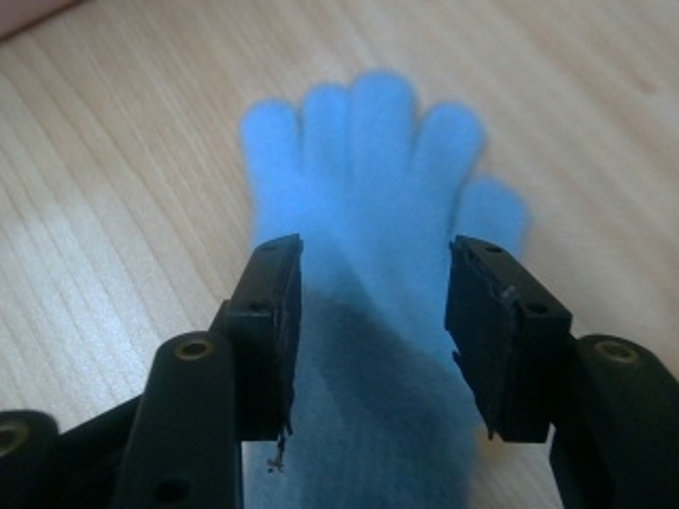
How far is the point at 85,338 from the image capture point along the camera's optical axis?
12.9cm

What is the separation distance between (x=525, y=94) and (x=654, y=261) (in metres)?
0.065

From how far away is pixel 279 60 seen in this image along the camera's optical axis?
15.5 cm

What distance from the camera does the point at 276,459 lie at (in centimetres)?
9.8

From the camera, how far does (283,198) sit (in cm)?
13.8

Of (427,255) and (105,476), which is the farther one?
(427,255)

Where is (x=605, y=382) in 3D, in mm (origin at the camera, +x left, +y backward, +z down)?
(-36, -62, 17)

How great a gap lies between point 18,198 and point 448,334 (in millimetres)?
134

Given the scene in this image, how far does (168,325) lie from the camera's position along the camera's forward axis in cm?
13.0

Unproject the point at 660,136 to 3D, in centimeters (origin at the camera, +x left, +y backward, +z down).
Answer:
(-10.3, -14.9, -3.8)

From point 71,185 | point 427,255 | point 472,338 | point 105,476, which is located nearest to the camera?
point 105,476

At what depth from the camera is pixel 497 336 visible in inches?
3.05

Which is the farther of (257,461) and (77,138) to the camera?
(77,138)

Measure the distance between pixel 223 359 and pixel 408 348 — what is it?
0.050 m

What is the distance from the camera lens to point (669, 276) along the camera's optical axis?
0.447ft

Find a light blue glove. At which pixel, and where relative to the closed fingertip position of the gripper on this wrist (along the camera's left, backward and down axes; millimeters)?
(380,160), offset (-6, -29, -37)

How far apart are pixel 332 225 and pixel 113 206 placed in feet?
0.231

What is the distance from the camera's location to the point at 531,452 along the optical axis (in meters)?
0.123
